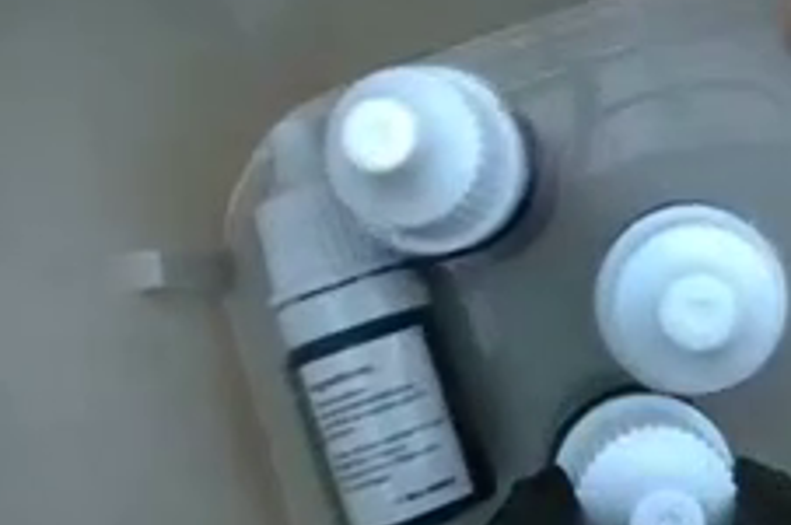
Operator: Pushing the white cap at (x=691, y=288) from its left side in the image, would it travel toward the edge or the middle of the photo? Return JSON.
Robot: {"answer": "the edge"}
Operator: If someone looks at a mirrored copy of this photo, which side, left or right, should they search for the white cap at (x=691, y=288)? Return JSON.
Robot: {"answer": "left"}
